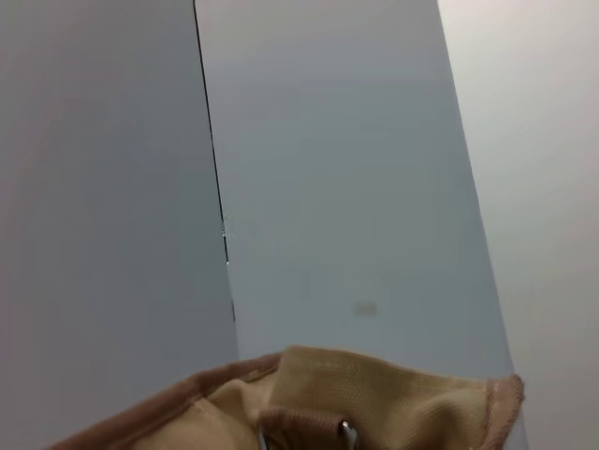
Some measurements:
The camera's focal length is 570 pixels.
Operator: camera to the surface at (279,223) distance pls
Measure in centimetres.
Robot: Approx. 86.8 centimetres
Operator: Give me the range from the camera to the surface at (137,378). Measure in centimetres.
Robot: Approx. 63.3 centimetres
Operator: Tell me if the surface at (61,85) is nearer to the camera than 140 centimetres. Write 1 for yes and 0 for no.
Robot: 1
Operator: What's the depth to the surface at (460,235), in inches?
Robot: Approx. 36.7 inches
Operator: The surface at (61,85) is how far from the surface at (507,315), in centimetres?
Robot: Approx. 79.4 centimetres
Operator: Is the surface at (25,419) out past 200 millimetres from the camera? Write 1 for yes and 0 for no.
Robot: 1
